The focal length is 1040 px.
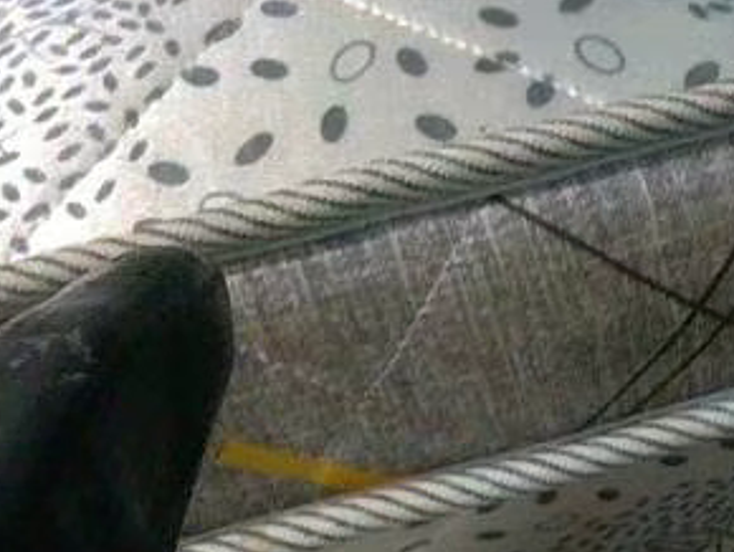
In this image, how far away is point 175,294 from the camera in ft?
0.30

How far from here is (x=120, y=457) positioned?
0.08 meters

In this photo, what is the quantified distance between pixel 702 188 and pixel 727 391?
0.05 m

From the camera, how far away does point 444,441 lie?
0.21 meters

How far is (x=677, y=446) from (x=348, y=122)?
3.76 inches

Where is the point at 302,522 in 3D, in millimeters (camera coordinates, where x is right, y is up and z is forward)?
(-13, -51, 217)

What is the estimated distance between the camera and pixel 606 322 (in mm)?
196

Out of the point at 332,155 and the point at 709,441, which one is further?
the point at 709,441

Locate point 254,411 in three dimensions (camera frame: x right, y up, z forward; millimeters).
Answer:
(-21, -26, 202)

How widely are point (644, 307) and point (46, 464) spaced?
14.6 cm

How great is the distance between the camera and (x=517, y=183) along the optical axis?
0.19m

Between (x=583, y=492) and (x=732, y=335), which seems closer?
(x=732, y=335)

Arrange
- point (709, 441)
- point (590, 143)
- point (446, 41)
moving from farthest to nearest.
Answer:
point (709, 441) → point (446, 41) → point (590, 143)

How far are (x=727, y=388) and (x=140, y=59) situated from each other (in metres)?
0.14

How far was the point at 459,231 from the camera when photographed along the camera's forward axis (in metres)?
0.19

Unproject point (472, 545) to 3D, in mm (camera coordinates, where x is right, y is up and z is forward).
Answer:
(27, -67, 258)

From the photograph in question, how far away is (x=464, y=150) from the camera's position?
19.0cm

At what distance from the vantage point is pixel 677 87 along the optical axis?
191mm

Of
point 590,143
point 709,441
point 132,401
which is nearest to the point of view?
point 132,401

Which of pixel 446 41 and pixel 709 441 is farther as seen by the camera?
pixel 709 441

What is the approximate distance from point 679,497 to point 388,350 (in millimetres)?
105

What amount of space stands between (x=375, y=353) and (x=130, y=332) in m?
0.12

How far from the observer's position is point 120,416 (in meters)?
0.08
